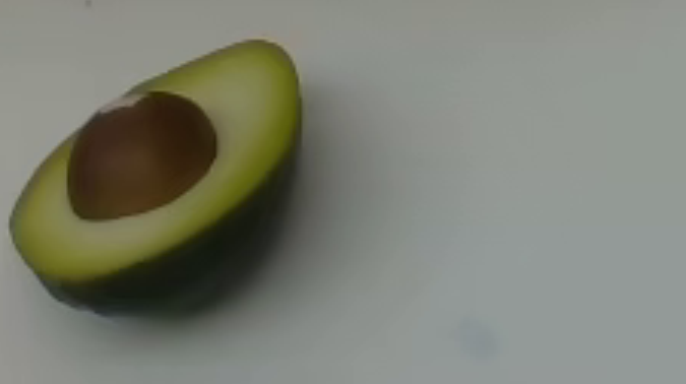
Before the grasp: does the halved avocado fit within a 10 centimetres grip aperture?
Options: Yes | No
Answer: Yes
i need the depth for the halved avocado
Options: 43.8 centimetres | 27.5 centimetres
Answer: 43.8 centimetres
